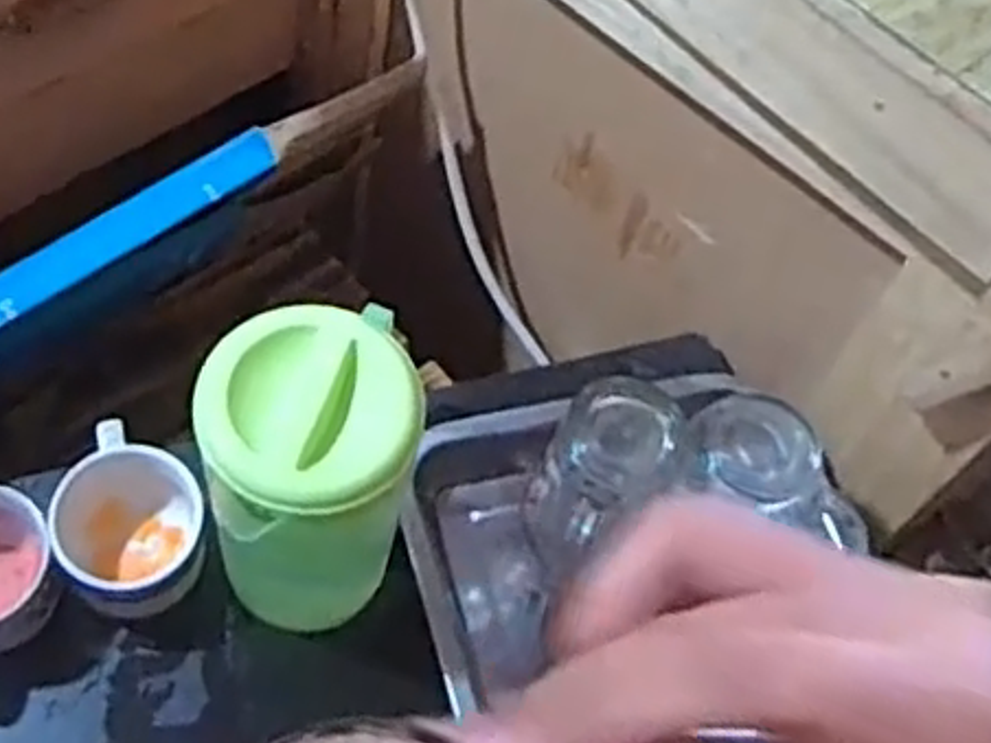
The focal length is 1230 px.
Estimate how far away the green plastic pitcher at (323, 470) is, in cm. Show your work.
Edges: (309, 305), (309, 636)
True size ≈ 17.6 cm
Size in the image = 636 − 305 = 331 px
Depth = focal length × true size ÷ size in the image = 1230 × 17.6 ÷ 331 = 65.4 cm
